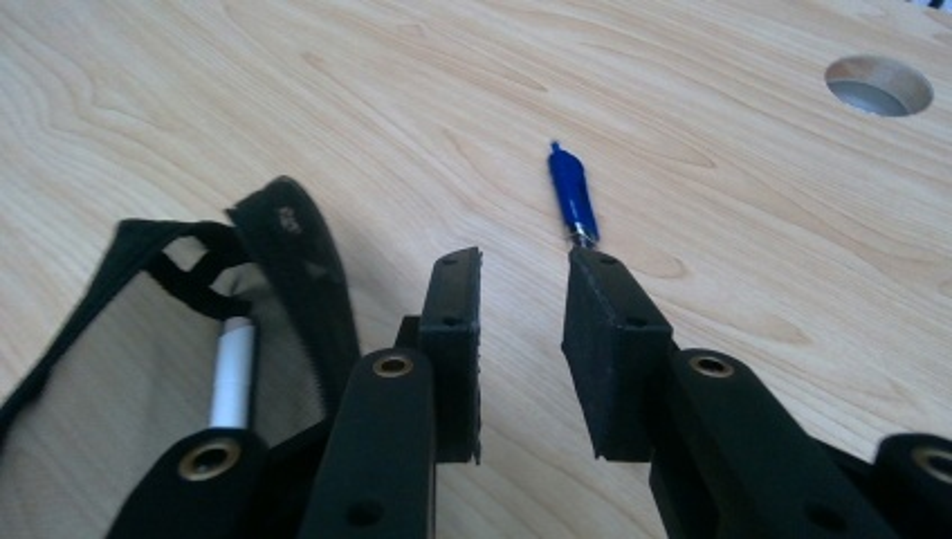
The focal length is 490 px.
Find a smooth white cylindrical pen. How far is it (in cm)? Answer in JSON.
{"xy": [236, 342], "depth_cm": 19.2}
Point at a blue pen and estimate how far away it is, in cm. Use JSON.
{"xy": [566, 169], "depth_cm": 22.7}
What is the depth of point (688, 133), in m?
0.247
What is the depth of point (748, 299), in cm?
19.7
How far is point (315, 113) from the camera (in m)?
0.274
